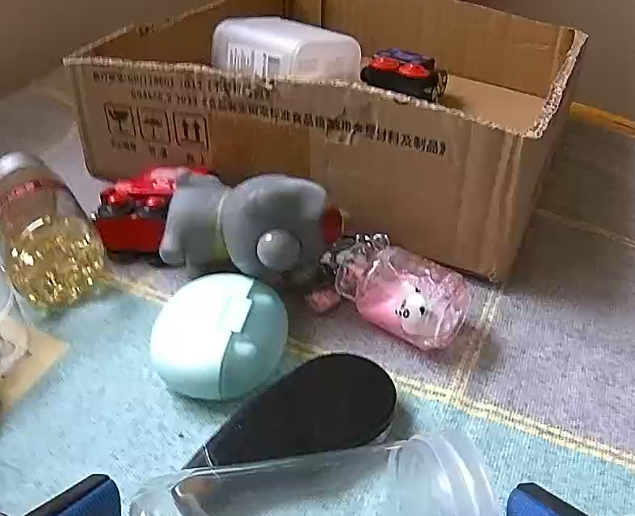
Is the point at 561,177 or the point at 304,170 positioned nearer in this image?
the point at 304,170

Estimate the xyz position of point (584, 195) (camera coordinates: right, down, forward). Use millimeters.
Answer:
(163, -42, 346)

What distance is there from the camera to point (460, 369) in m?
0.233

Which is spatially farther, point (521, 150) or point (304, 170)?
point (304, 170)

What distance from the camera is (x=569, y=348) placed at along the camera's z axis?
0.242m

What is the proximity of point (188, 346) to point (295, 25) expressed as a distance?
10.53 inches

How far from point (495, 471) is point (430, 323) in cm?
6.1

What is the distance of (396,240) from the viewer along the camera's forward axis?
277 mm

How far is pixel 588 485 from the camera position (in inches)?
7.44

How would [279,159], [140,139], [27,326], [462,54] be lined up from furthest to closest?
1. [462,54]
2. [140,139]
3. [279,159]
4. [27,326]

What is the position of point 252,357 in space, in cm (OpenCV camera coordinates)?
(-2.3, 3.5, 21.3)

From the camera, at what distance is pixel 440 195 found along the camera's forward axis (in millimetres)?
254

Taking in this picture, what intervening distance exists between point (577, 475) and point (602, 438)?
0.072 feet

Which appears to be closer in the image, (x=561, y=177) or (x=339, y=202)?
(x=339, y=202)

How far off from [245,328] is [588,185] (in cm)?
25.1

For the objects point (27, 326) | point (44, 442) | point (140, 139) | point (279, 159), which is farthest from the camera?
point (140, 139)

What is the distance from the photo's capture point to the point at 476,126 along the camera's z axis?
0.229 metres

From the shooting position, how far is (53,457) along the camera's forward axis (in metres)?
0.195

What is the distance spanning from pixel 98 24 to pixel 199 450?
1.913 ft

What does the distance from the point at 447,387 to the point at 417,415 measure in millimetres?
19

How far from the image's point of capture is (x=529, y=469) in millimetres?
195

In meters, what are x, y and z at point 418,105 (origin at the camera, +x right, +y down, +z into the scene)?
(0.040, -0.062, 0.236)

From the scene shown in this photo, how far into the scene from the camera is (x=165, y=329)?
22.2 centimetres
